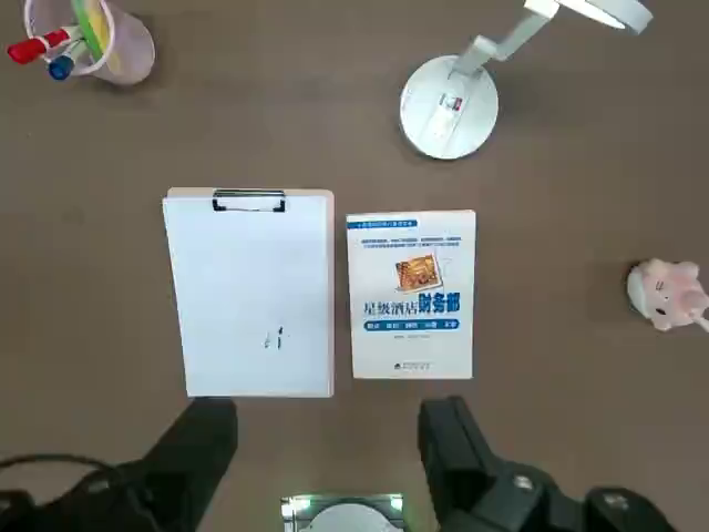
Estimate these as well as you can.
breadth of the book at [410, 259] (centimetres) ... 16.9
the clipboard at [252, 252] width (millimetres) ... 223
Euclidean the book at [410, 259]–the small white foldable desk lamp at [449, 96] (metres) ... 0.208
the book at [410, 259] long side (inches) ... 9.5
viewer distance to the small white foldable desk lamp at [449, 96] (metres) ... 0.508
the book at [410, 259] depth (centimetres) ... 57.6
